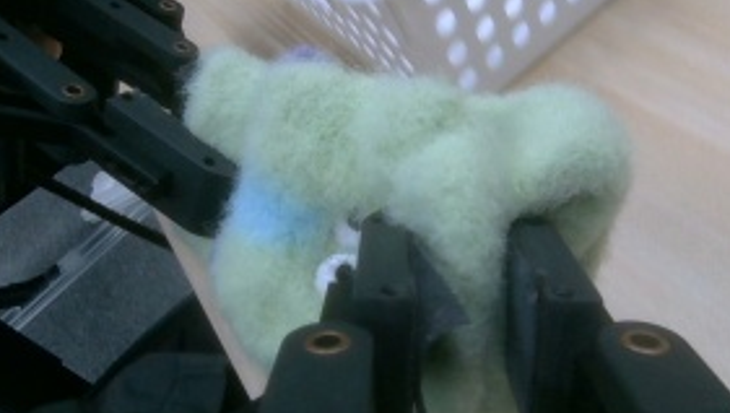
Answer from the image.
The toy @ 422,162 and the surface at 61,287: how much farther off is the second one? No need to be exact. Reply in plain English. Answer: Seen from the camera, the surface at 61,287 lies further off than the toy @ 422,162 by about 50 inches.
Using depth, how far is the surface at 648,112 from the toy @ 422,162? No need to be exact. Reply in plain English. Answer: The toy @ 422,162 lies at a distance from the surface at 648,112 of about 7 inches.
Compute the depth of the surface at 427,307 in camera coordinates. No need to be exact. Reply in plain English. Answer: The camera is separated from the surface at 427,307 by 3 inches.
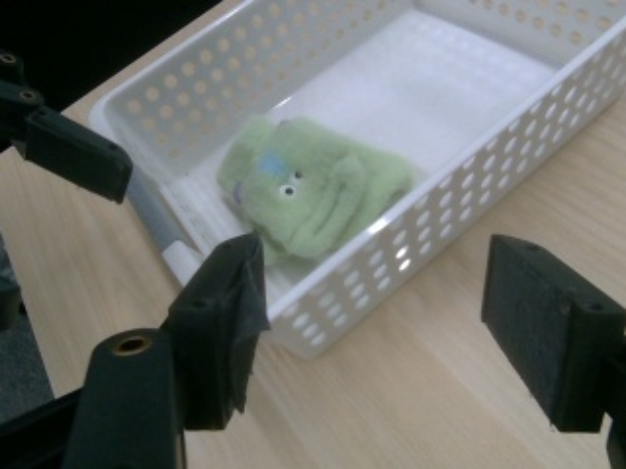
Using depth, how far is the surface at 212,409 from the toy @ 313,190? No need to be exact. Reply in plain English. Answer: The toy @ 313,190 lies at a distance from the surface at 212,409 of about 7 inches.
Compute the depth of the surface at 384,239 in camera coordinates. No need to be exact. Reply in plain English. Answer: The camera is separated from the surface at 384,239 by 7 inches.
